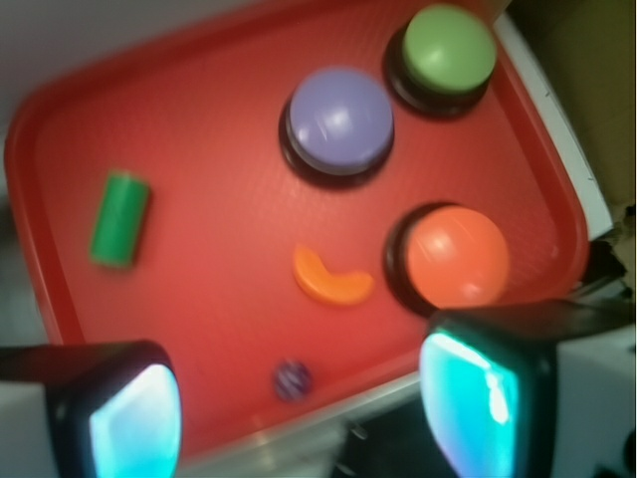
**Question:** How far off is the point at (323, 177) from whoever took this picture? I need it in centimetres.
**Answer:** The camera is separated from the point at (323, 177) by 23.9 centimetres.

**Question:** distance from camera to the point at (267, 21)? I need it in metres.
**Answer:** From the viewpoint of this photo, the point at (267, 21) is 0.252 metres away.

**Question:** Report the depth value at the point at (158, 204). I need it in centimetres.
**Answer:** The distance between the lens and the point at (158, 204) is 24.1 centimetres.

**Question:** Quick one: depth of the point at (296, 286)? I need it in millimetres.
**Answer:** The point at (296, 286) is at a depth of 238 millimetres.

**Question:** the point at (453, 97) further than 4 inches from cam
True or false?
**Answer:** True.

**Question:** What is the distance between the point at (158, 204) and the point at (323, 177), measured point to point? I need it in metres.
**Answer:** Straight-line distance, the point at (158, 204) to the point at (323, 177): 0.123 metres.

